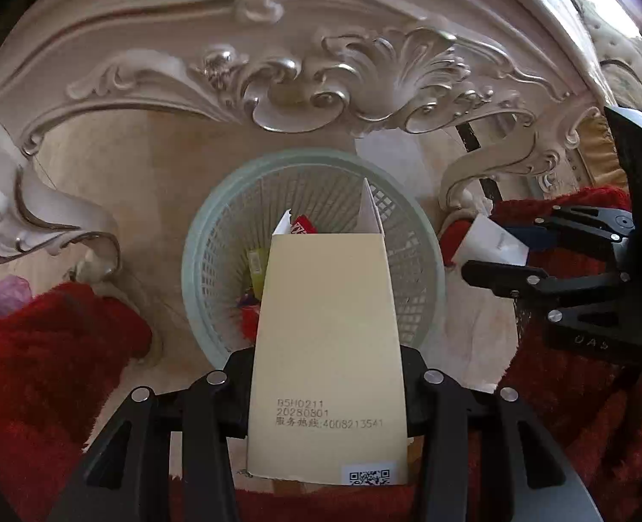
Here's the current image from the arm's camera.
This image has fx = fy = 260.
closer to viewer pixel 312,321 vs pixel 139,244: Pixel 312,321
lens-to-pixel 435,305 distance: 259 mm
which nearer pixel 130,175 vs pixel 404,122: Pixel 404,122
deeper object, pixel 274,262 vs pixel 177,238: Pixel 177,238
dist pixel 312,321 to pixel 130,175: 556 mm
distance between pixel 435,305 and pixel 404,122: 188 mm
